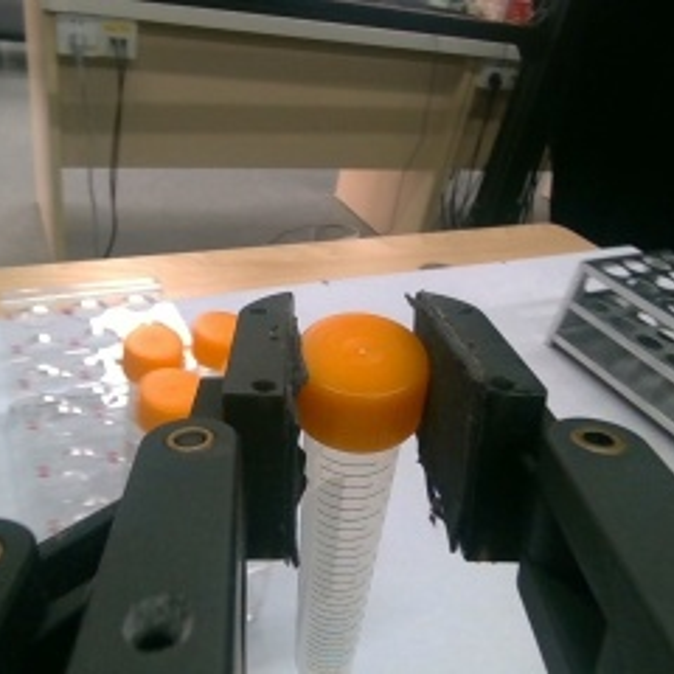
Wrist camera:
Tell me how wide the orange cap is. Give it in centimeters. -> 1.9cm
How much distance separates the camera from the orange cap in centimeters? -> 9.7cm
